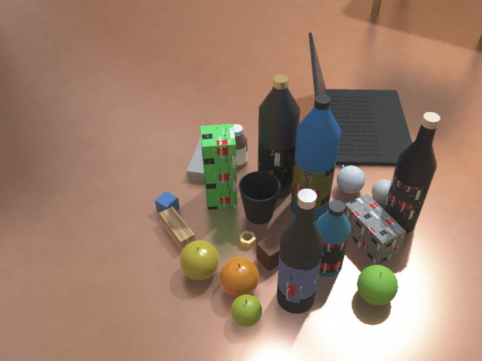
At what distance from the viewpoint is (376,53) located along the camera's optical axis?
165.6 cm

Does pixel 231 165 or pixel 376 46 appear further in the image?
pixel 376 46

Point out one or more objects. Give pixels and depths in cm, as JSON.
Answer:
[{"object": "block", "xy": [176, 227], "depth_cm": 110.8}, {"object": "box", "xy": [373, 229], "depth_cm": 104.2}]

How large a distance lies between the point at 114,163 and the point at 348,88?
721 mm

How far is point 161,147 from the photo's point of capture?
52.98 inches

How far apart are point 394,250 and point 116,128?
2.625 feet

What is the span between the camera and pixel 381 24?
1.79 m

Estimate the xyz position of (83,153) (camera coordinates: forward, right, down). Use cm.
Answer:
(133.5, -41.3, -7.2)

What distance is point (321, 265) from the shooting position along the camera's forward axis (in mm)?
1034

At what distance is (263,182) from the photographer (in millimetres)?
1158

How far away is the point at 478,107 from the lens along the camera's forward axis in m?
1.45

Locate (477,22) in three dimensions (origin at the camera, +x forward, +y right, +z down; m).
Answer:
(1.788, 0.831, -0.558)

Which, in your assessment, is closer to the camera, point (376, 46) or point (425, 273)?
point (425, 273)

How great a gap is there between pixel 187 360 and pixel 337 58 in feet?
3.58

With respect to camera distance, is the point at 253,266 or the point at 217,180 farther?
the point at 217,180

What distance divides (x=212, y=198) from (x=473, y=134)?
0.74 meters

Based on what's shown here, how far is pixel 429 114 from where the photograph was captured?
3.110 ft

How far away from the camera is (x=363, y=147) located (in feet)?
4.32
